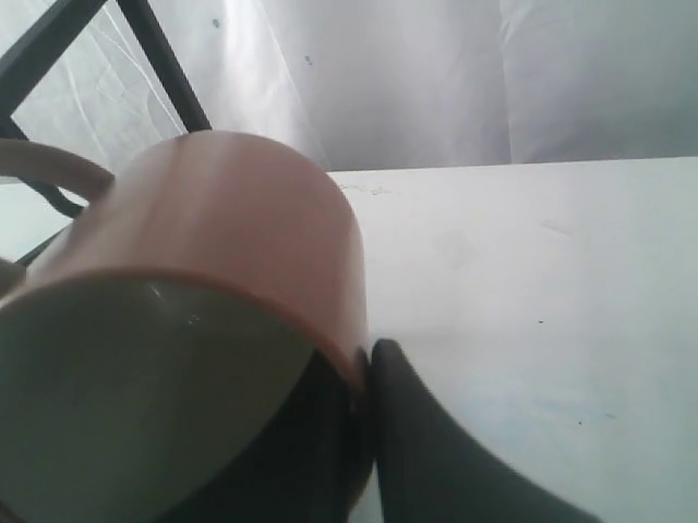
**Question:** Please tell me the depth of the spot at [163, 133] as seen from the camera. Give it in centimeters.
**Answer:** About 83.8 cm from the camera.

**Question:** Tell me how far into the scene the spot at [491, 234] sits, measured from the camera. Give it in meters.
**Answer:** About 0.502 m.

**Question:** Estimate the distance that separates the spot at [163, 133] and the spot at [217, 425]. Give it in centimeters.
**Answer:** Roughly 76.3 cm.

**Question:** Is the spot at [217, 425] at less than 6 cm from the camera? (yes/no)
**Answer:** No

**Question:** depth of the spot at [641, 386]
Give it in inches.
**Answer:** Depth: 14.9 in.

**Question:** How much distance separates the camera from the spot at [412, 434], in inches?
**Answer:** 3.1 in or so.

